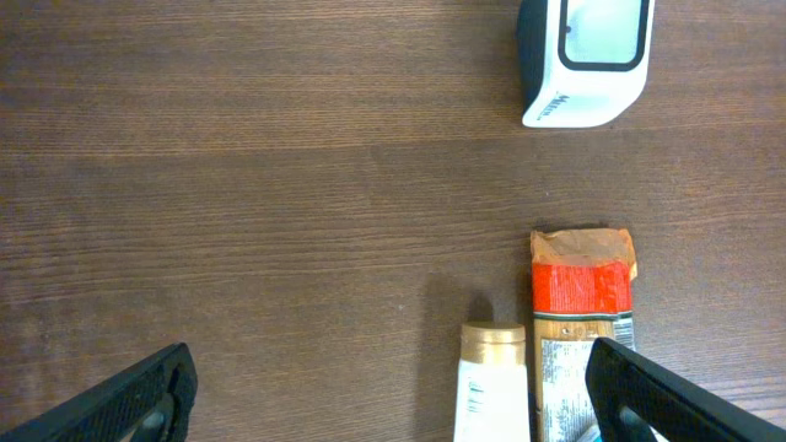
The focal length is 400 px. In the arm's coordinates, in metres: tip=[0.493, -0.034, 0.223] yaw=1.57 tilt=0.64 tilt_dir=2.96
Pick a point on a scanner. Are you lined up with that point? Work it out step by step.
Scanner: pixel (585, 55)
Spot straight below the gripper: (356, 313)
Offset right in the image: about 0.170 m
Offset up in the image: about 0.198 m
Image right, in the arm's axes = (cos(yaw), sin(yaw)) = (cos(1.57), sin(1.57)) = (0.001, 1.000)
Image up, in the arm's axes = (-sin(yaw), cos(yaw)) = (-1.000, 0.001)
Move = offset right * image right + offset up * image up = 0.170 * (0.001, 1.000) + 0.198 * (-1.000, 0.001) = (-0.198, 0.170) m
New position = tip + move = (0.493, -0.034) + (-0.198, 0.170) = (0.295, 0.136) m
Distance to move = sqrt((-0.198)^2 + 0.170^2) = 0.261 m
Lined up (within 0.02 m)? 0.261 >= 0.02, so no
